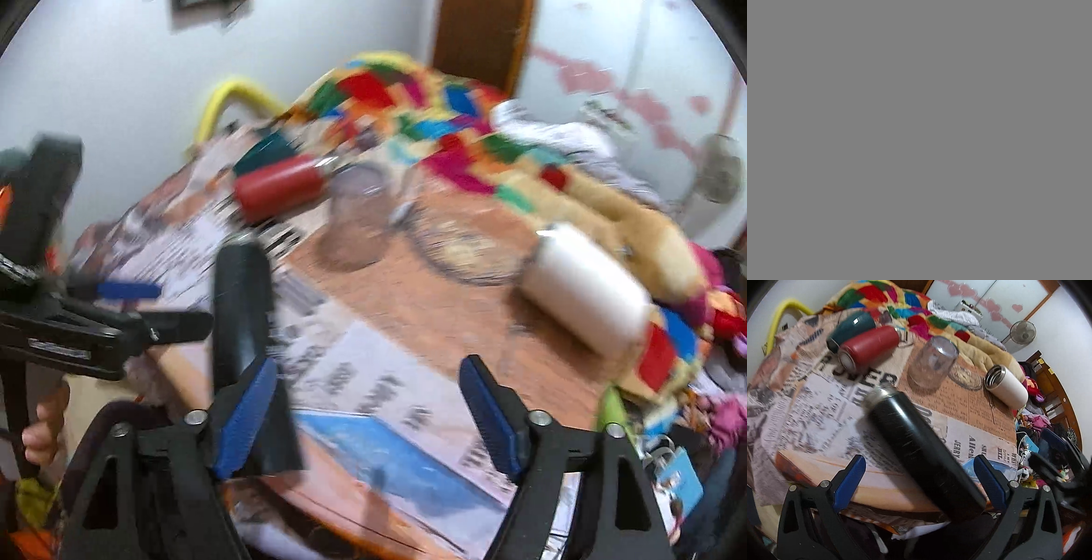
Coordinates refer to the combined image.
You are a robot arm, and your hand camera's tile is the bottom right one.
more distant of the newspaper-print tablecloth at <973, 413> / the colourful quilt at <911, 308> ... The colourful quilt.
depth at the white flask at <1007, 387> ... 27 cm.
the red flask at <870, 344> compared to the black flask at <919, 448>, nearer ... The black flask.
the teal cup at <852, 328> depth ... 17 cm.
